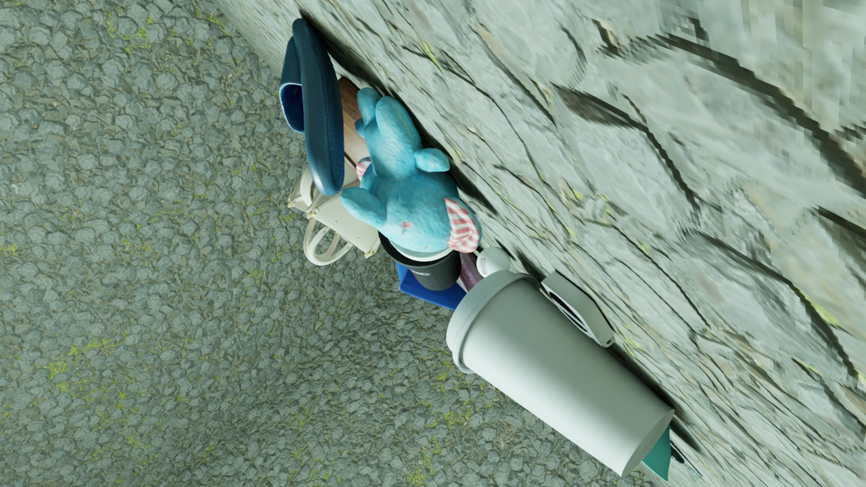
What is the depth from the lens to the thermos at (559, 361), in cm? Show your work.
Edge pixels: (467, 296), (642, 461)
True size parallel to the image plane ≈ 25.1 cm
Size in pixels = √((642 - 467)² + (461 - 296)²) = 241 px
Focal length ≈ 620 px
Distance = focal length · true size / size in pixels = 620 · 25.1 / 241 = 64.6 cm
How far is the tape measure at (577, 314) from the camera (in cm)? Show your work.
Edge pixels: (547, 276), (613, 342)
True size parallel to the image plane ≈ 8.3 cm
Size in pixels = √((613 - 547)² + (342 - 276)²) = 93 px
Distance = focal length · true size / size in pixels = 620 · 8.3 / 93 = 55.3 cm
